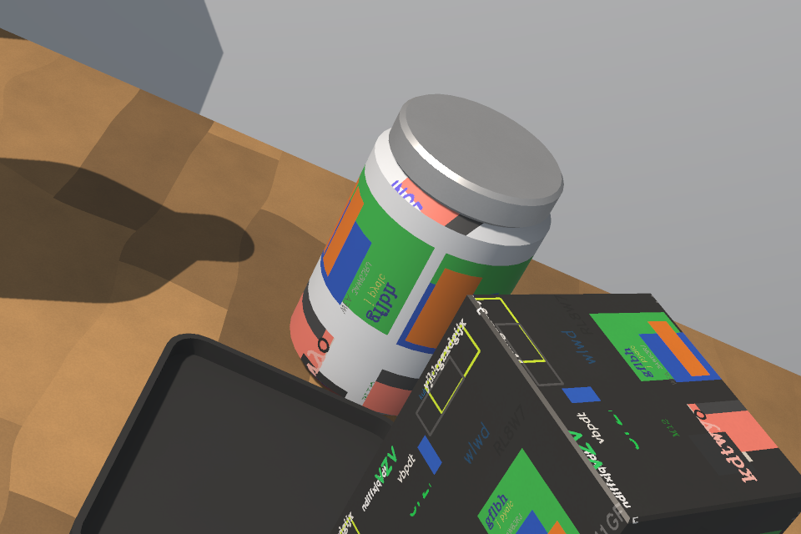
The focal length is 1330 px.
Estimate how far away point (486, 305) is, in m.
0.330
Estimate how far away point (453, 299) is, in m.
0.545
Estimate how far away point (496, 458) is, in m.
0.322
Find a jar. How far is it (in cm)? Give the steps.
Pixel: (422, 244)
Opposite edges: (357, 402), (498, 112)
Apparent size = √((498 − 357)² + (402 − 112)²) = 322 px
Physical size ≈ 13.9 cm
Depth = focal length × physical size ÷ apparent size = 1330 × 13.9 ÷ 322 = 57.4 cm
